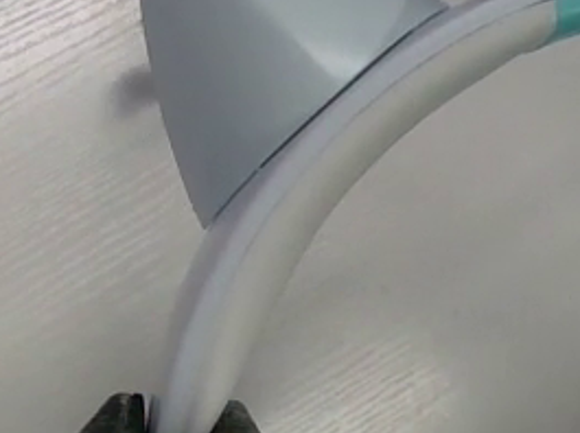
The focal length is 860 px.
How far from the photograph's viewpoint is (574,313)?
1.378 feet

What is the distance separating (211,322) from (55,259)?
0.23 meters

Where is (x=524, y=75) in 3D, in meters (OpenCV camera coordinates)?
(0.108, -0.065, 0.422)

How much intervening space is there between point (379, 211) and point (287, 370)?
0.08m

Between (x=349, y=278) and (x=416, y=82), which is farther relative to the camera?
(x=349, y=278)

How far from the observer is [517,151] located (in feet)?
1.37

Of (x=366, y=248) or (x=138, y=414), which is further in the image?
(x=366, y=248)

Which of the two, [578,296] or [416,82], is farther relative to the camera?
[578,296]

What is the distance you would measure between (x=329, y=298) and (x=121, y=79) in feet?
0.42

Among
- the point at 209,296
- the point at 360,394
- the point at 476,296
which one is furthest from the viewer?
the point at 476,296

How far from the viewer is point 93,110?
347 millimetres

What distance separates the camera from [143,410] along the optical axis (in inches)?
5.25

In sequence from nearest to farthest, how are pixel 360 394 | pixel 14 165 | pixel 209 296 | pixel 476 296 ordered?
pixel 209 296 < pixel 14 165 < pixel 360 394 < pixel 476 296

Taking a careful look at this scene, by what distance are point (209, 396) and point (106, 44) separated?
0.851 feet

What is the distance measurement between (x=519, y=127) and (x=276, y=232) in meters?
0.32

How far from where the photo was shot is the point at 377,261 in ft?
1.26

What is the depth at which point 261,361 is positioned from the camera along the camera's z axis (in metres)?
0.36

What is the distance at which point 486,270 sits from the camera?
40.5 cm

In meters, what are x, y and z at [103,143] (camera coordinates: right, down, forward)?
(-0.076, -0.029, 0.347)

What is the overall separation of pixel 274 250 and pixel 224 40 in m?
0.03

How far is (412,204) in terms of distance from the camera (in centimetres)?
39.4

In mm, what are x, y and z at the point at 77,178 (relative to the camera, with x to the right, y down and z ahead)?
(-85, -15, 342)

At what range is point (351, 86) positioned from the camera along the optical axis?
0.12 m
